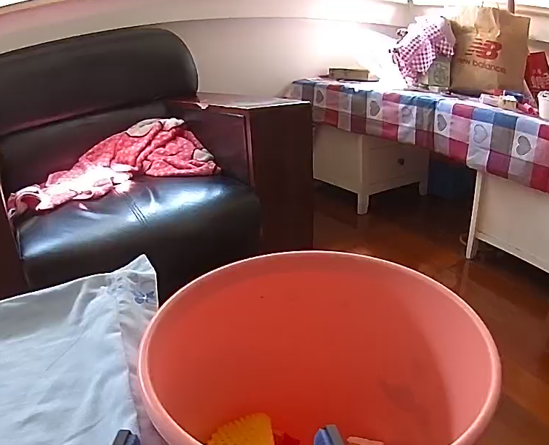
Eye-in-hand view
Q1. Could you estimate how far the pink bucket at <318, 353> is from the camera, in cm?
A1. 37.6

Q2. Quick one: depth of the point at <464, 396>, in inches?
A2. 10.6

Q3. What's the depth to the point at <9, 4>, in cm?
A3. 112.8

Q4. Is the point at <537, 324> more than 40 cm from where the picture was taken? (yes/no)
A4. Yes.

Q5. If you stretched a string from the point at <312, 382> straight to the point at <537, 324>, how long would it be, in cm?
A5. 101.8

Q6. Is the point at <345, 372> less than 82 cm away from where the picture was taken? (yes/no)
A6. Yes.

